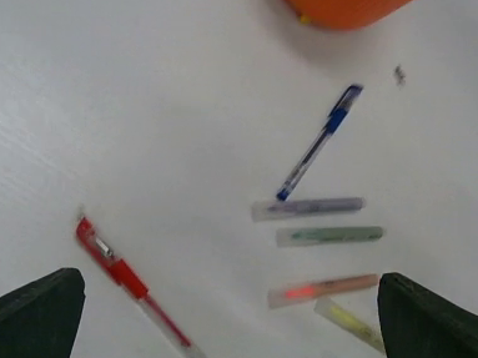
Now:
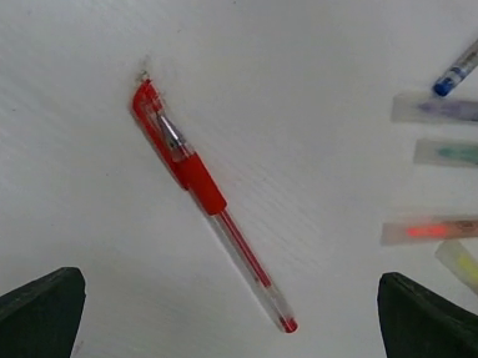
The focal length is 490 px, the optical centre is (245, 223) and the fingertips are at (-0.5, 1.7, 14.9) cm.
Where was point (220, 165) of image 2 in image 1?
[140, 264]
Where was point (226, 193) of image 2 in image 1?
[147, 282]
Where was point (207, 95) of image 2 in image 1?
[125, 221]
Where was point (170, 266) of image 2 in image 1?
[116, 342]
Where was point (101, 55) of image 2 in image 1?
[53, 208]
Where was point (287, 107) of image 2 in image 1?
[180, 222]
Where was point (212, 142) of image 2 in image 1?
[133, 251]
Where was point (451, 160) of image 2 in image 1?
[302, 240]
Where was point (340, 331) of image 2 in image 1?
out of view
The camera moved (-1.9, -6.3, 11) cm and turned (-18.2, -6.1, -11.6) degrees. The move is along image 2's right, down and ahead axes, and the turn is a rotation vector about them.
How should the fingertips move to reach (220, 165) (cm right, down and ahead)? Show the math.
Match in image 1: (140, 264)
Lens distortion: small
Without the rotation = (140, 264) rotated by (18.2, 6.1, 11.6) degrees = (201, 90)
Parallax in y = 90 − 165 = -75 px
Pixels from centre = 90 − 223 = -133 px
Depth = (focal length × move down − pixels from centre × move ahead) ÷ parallax = (490 × (-6.3) − (-133) × 11) ÷ (-75) = (-3087 − (-1463)) ÷ (-75) = -1624 ÷ (-75) = 21.7 cm
Right of the camera = (x − centre x) × depth ÷ focal length = (220 − 245) × 21.7 ÷ 490 = -1.1 cm
Down from the camera = (y − centre y) × depth ÷ focal length = (165 − 223) × 21.7 ÷ 490 = -2.6 cm
From the fingertips = (right, down, depth) − fingertips = (-1.1, -2.6, 21.7) − (-0.5, 1.7, 14.9) = (-0.6, -4.3, 6.8) cm
Would closing now pinch that exact spot? no
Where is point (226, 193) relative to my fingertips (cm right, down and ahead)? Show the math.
Match in image 1: (147, 282)
Lens distortion: small
Without the rotation = (147, 282) rotated by (18.2, 6.1, 11.6) degrees = (205, 110)
Parallax in y = 110 − 193 = -83 px
Pixels from centre = 110 − 223 = -113 px
Depth = (focal length × move down − pixels from centre × move ahead) ÷ parallax = (490 × (-6.3) − (-113) × 11) ÷ (-83) = (-3087 − (-1243)) ÷ (-83) = -1844 ÷ (-83) = 22.2 cm
Right of the camera = (x − centre x) × depth ÷ focal length = (226 − 245) × 22.2 ÷ 490 = -0.9 cm
Down from the camera = (y − centre y) × depth ÷ focal length = (193 − 223) × 22.2 ÷ 490 = -1.4 cm
From the fingertips = (right, down, depth) − fingertips = (-0.9, -1.4, 22.2) − (-0.5, 1.7, 14.9) = (-0.4, -3.1, 7.3) cm
Would closing now pinch that exact spot? no
